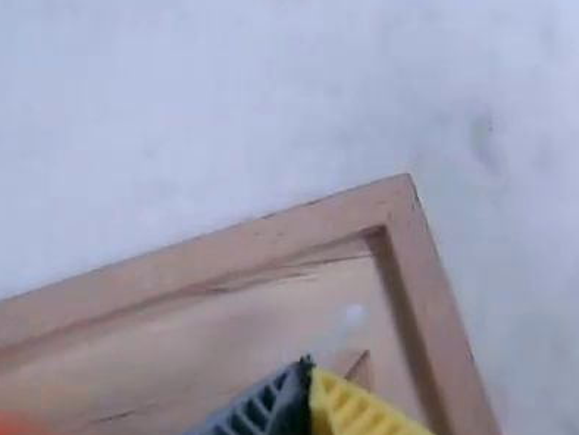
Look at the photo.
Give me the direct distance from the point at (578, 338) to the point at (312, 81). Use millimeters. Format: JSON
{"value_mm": 91}
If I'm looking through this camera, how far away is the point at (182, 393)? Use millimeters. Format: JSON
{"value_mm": 153}
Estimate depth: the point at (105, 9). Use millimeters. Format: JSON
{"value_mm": 182}
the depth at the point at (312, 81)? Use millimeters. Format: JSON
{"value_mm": 173}
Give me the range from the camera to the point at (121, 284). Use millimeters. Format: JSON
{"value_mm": 161}
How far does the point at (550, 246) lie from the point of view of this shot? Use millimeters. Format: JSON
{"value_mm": 157}
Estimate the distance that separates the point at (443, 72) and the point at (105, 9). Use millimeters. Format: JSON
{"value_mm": 89}
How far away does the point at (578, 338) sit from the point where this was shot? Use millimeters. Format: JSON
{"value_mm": 151}
